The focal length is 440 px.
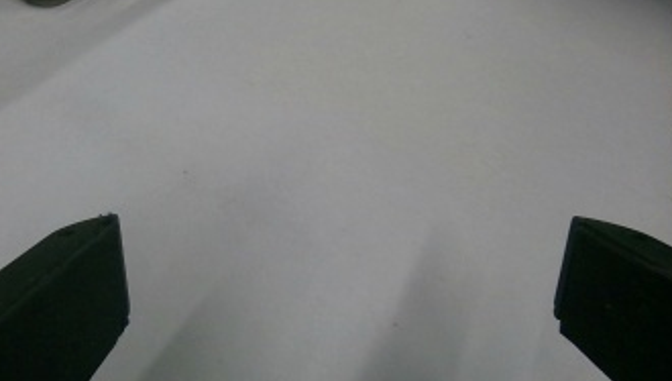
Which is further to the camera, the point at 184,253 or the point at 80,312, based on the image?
the point at 184,253

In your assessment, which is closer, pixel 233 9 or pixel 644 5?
pixel 233 9

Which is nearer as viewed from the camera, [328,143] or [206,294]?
[206,294]

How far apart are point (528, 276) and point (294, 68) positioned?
4.74 inches

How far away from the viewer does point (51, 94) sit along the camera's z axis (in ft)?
0.493

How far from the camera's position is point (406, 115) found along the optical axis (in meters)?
0.186

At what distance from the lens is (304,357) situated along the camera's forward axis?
116mm

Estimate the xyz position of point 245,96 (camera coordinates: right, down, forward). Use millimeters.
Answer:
(-36, -37, 171)

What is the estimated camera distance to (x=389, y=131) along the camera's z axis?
17.8cm

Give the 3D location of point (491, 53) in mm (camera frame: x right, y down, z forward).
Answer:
(77, -68, 229)

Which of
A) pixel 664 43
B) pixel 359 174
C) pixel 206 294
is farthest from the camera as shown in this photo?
pixel 664 43

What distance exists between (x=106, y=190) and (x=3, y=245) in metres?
0.031

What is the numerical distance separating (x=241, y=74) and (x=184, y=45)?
0.028m

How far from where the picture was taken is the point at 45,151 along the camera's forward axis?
0.136 metres

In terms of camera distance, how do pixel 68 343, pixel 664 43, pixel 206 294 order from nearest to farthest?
pixel 68 343, pixel 206 294, pixel 664 43

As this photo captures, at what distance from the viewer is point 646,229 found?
176mm

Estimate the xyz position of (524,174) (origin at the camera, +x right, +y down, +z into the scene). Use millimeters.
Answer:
(74, -6, 181)

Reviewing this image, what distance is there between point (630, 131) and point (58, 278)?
9.26 inches

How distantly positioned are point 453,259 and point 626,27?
0.731 ft

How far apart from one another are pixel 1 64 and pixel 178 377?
13.4 cm

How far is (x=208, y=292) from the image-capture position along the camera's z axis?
0.121 m

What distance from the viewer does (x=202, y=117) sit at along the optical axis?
0.160 meters

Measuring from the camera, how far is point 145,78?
165 mm
